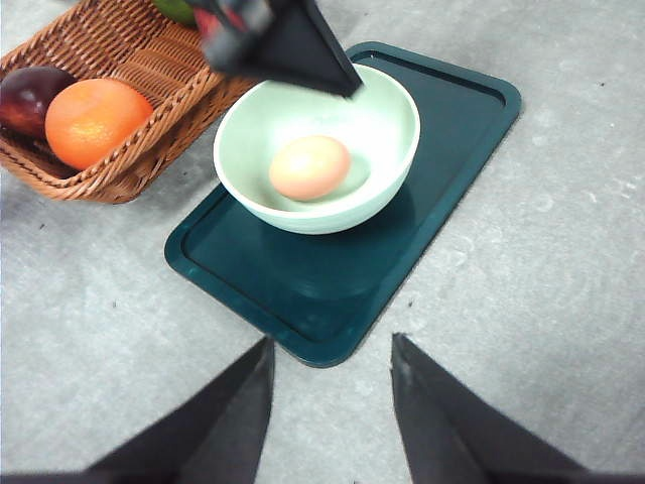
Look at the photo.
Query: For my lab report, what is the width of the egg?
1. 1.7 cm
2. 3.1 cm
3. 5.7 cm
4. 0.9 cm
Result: 3
